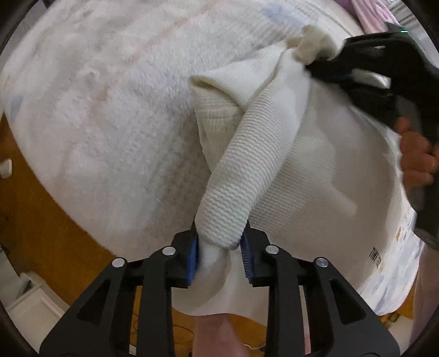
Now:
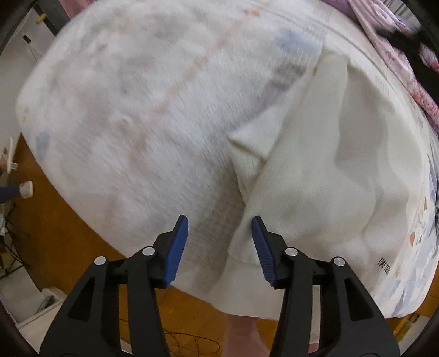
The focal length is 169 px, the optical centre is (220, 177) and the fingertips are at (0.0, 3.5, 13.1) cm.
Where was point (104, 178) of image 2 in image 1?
[63, 132]
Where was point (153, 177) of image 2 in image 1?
[108, 128]
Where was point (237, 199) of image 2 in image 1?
[198, 155]
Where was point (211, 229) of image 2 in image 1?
[165, 188]
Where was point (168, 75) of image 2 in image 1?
[144, 32]
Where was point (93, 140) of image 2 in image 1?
[59, 95]
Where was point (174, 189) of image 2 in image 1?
[128, 140]
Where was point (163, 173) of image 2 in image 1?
[119, 123]
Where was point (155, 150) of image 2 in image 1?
[115, 100]
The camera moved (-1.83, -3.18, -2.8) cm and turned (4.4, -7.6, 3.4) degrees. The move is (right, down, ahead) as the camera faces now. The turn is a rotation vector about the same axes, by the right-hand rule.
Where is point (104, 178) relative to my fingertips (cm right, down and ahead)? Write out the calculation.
Match in image 1: (63, 132)
Lens distortion: too large to triangulate
Depth ≈ 17.8 cm
Right of the camera ≈ -14.8 cm
Down from the camera ≈ 0.1 cm
From the fingertips = (right, down, depth) - fingertips = (-14.8, 0.1, 17.8) - (0.0, 3.5, 13.1) = (-14.8, -3.4, 4.7) cm
Between the fingers? no
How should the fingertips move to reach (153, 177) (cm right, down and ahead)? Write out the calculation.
Match in image 1: (108, 128)
Lens distortion: too large to triangulate
Depth ≈ 18.2 cm
Right of the camera ≈ -7.7 cm
Down from the camera ≈ 0.0 cm
From the fingertips = (right, down, depth) - fingertips = (-7.7, 0.0, 18.2) - (0.0, 3.5, 13.1) = (-7.7, -3.5, 5.1) cm
Between the fingers? no
